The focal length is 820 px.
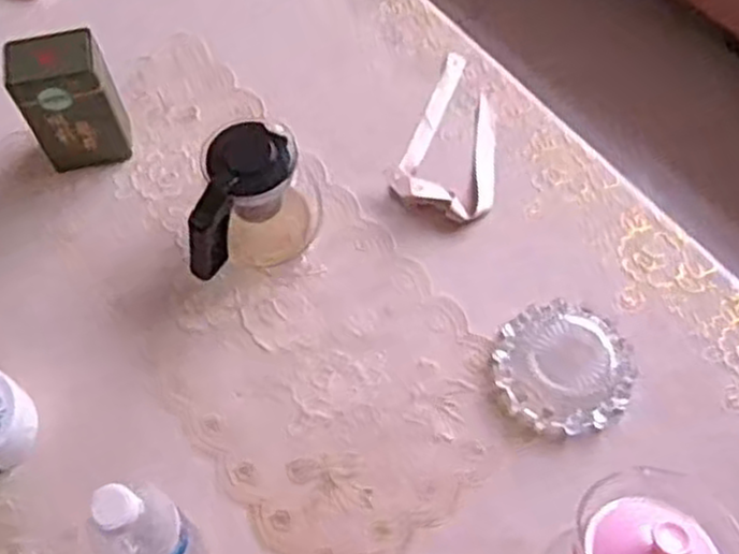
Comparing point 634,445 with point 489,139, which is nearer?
point 634,445

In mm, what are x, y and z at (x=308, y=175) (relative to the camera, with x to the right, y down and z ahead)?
(-65, -108, 879)

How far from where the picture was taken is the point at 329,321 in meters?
0.81

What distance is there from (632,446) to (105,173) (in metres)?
0.61

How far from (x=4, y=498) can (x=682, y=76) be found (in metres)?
1.51

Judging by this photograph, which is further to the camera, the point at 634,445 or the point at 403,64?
the point at 403,64

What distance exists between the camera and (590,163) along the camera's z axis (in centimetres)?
89.5

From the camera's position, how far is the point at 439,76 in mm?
938

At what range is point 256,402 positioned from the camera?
78.0 centimetres

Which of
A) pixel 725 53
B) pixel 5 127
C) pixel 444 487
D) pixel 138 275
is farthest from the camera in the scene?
pixel 725 53

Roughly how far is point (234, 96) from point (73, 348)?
341mm

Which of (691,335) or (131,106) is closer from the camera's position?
(691,335)

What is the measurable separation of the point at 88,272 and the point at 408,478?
1.281 feet

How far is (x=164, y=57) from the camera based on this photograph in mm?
975

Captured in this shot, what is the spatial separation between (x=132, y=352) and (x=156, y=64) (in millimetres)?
367

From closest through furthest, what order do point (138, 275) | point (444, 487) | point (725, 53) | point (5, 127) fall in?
1. point (444, 487)
2. point (138, 275)
3. point (5, 127)
4. point (725, 53)

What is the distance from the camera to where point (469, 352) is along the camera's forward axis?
796 mm

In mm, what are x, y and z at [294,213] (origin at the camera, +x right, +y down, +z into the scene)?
(-77, -66, 847)

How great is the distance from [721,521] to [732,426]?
8.6 cm

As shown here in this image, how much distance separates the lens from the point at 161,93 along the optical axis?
0.95 meters

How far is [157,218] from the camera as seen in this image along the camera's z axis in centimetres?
86.5

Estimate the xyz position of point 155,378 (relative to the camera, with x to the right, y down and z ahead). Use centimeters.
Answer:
(-20.8, 9.9, 78.8)

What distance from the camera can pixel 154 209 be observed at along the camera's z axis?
2.852 feet
